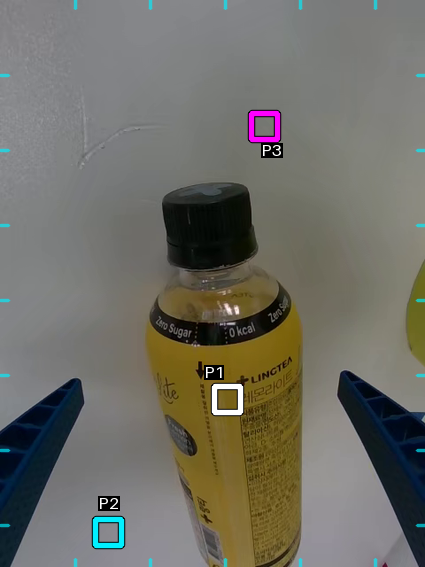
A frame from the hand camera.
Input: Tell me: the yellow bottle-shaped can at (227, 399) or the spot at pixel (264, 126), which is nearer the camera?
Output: yellow bottle-shaped can at (227, 399)
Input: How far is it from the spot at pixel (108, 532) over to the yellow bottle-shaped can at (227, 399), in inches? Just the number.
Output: 7.0
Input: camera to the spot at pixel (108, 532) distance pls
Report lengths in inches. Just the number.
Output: 8.9
